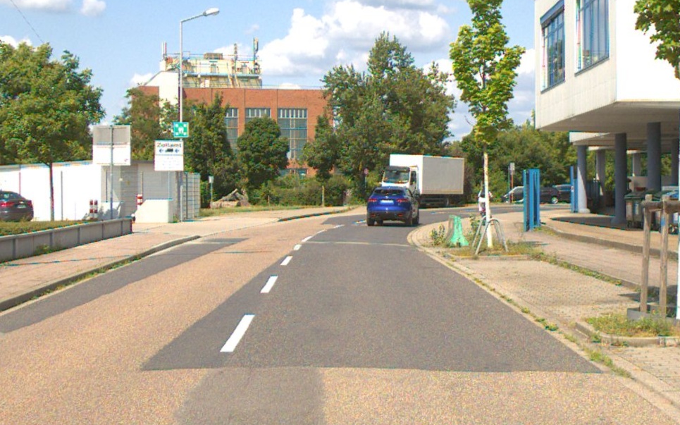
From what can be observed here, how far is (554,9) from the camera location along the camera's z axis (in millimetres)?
50570

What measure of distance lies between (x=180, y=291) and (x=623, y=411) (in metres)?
9.85

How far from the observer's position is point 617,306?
48.0 feet

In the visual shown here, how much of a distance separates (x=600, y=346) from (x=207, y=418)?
16.4ft

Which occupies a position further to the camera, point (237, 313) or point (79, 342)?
point (237, 313)

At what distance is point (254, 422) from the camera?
6873 millimetres

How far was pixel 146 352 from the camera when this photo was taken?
10.5m

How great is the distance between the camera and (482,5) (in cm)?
2607

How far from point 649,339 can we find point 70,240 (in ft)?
65.6

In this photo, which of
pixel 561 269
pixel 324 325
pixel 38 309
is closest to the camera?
pixel 324 325

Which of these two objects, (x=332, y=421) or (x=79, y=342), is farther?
(x=79, y=342)

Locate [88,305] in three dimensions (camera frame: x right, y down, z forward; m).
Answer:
(-3.28, 1.16, 14.97)

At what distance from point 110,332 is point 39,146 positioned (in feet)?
72.2

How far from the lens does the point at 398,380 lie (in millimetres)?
8810

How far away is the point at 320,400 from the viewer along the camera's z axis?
7.74 meters

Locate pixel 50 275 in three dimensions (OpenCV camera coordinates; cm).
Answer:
(-487, 101, 1927)

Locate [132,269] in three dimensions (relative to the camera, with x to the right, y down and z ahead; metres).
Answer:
(-3.98, 1.04, 22.02)

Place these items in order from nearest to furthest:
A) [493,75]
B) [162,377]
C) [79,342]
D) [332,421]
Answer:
[332,421] → [162,377] → [79,342] → [493,75]

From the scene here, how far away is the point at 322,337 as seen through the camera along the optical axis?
11.2 meters

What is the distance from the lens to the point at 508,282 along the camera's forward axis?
18.8m

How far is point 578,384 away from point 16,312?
8079mm

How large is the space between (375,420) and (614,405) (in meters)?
1.76

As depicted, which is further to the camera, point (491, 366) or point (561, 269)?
point (561, 269)
